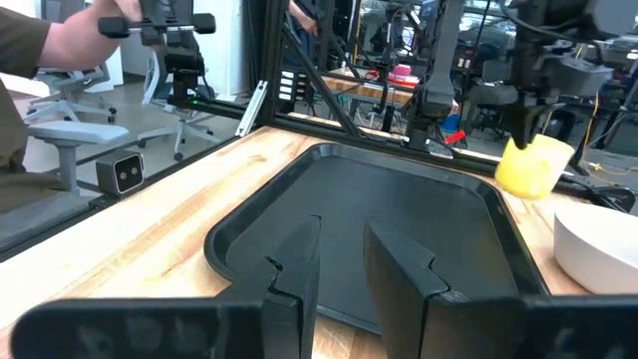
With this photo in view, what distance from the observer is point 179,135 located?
8.673 ft

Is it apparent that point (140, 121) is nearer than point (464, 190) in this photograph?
No

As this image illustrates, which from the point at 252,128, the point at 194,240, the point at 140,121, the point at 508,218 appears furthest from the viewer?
the point at 140,121

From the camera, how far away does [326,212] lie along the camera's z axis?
1.519ft

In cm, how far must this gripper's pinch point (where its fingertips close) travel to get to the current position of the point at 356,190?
44.0

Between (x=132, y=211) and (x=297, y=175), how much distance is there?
256 millimetres

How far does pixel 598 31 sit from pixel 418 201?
309 millimetres

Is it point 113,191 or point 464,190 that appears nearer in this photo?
point 113,191

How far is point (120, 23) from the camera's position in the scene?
1.603 ft

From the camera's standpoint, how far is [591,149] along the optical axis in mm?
3802

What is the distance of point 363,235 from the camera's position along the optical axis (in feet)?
1.385

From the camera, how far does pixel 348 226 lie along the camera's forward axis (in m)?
0.438

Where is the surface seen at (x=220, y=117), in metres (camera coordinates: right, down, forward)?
(-0.259, -0.167, 0.868)

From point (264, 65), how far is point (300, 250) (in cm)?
75.8

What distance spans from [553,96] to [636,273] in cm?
23.5

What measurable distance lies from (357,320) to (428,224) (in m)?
0.244

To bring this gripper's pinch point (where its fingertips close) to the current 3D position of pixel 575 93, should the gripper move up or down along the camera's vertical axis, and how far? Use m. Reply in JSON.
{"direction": "up", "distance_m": 0.127}

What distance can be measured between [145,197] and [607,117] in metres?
4.819

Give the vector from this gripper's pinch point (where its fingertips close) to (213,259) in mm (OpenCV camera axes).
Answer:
(-111, 59, 204)

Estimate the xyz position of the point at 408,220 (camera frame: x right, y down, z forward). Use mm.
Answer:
(133, 60, 476)

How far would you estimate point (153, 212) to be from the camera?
402 millimetres

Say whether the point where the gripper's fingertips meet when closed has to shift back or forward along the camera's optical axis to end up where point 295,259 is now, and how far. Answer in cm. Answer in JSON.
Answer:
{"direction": "back", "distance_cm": 3.6}

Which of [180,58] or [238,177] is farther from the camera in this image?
[180,58]

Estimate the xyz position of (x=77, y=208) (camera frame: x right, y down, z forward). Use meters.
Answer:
(-0.286, 0.035, 0.383)

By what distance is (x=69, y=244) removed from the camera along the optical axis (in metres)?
0.328

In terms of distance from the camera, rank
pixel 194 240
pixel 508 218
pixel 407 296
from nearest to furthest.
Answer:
1. pixel 407 296
2. pixel 194 240
3. pixel 508 218

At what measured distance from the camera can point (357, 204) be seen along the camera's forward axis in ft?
1.641
